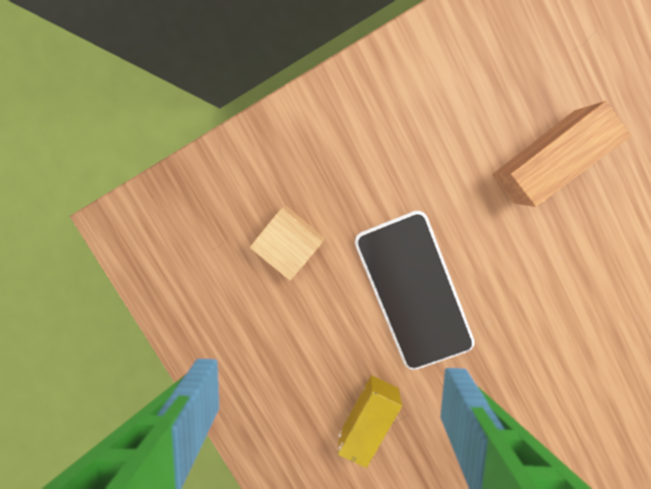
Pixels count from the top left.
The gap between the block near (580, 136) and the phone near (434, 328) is 0.067 m.
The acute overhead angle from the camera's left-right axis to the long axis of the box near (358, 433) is 65 deg.
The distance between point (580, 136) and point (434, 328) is 0.195 m.
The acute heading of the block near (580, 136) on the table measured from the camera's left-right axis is 40 deg.
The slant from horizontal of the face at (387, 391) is 90 deg.
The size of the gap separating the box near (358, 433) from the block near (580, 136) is 0.204 m.
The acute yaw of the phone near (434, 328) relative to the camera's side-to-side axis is 67 deg.
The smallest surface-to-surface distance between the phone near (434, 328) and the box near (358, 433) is 0.025 m.
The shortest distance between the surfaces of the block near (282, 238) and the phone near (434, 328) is 0.028 m.
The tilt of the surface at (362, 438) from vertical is 90 deg.
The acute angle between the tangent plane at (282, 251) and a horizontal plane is 0 deg.
